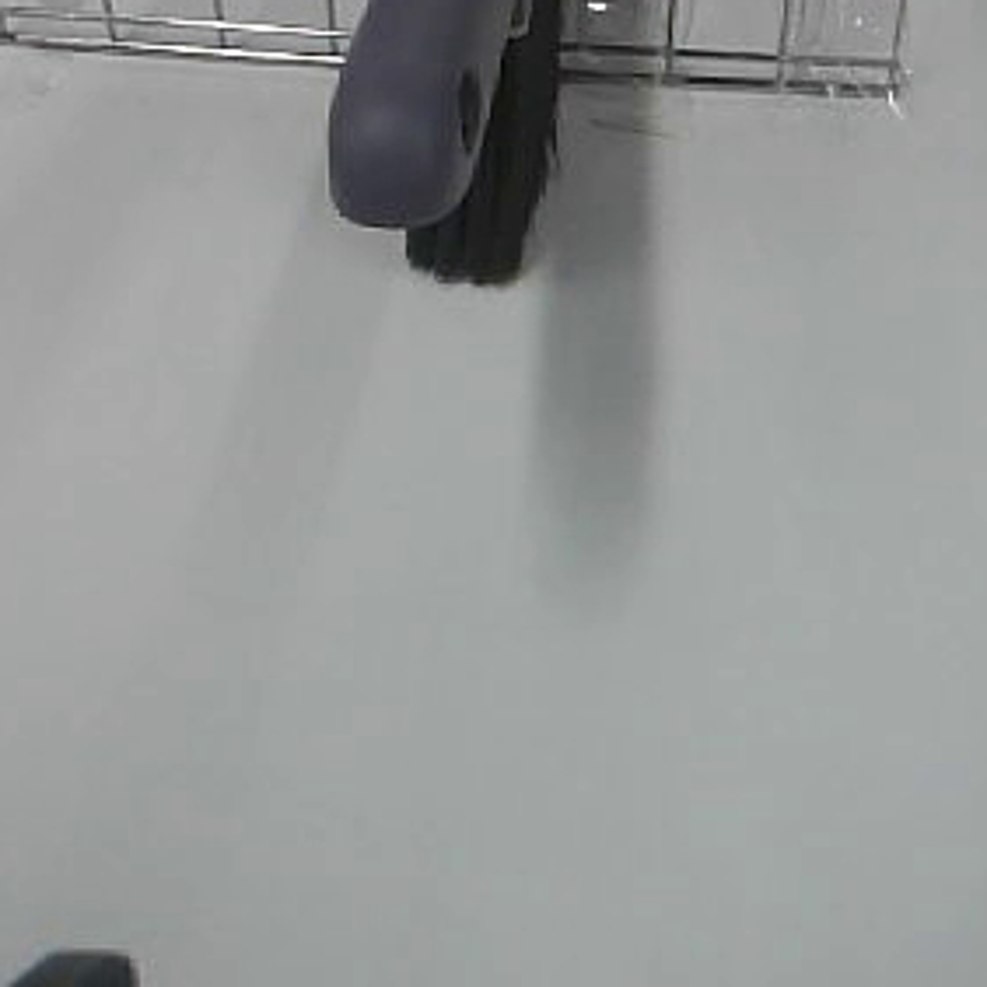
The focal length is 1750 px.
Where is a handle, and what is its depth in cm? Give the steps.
Pixel: (411, 110)
Opposite edges: (369, 1), (502, 46)
Size in pixels = sqrt((502 - 369)^2 + (46 - 1)^2) = 140 px
True size ≈ 2.8 cm
Depth = focal length * true size / size in pixels = 1750 * 2.8 / 140 = 35.0 cm
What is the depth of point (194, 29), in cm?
58.1
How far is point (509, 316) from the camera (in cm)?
50.0
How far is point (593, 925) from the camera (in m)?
0.380
